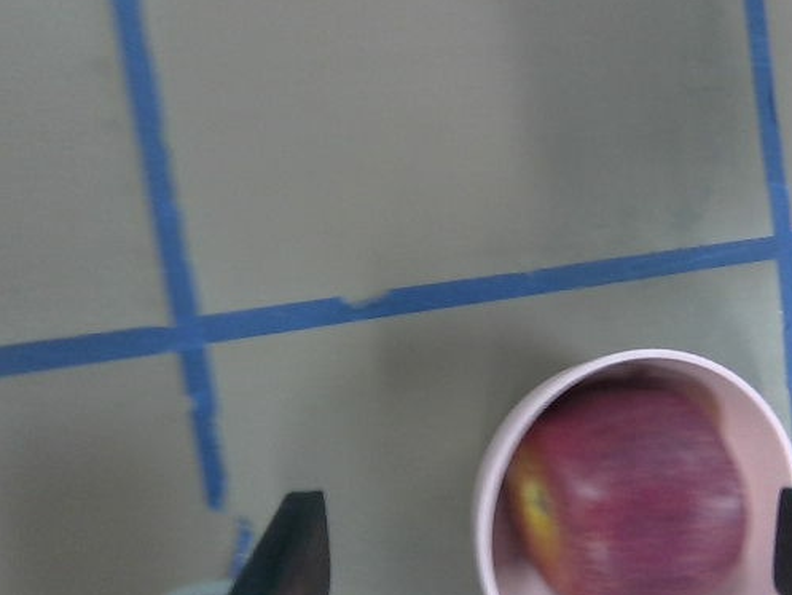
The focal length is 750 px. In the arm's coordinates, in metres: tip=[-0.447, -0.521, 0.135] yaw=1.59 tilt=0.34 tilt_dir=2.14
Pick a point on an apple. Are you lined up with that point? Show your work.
Apple: at (622, 484)
Going straight down, the gripper lands at: (436, 426)
Error right in the image ~ 0.049 m
Error up in the image ~ -0.012 m
Image right, in the arm's axes = (cos(yaw), sin(yaw)) = (cos(1.59), sin(1.59)) = (-0.019, 1.000)
Image up, in the arm's axes = (-sin(yaw), cos(yaw)) = (-1.000, -0.019)
Move = error right * image right + error up * image up = 0.049 * (-0.019, 1.000) + (-0.012) * (-1.000, -0.019) = (0.011, 0.049) m
Target = tip + move = (-0.447, -0.521) + (0.011, 0.049) = (-0.436, -0.472) m
Length of the move = sqrt(0.011**2 + 0.049**2) = 0.050 m
Lined up (within 0.02 m)? 0.050 >= 0.02, so no
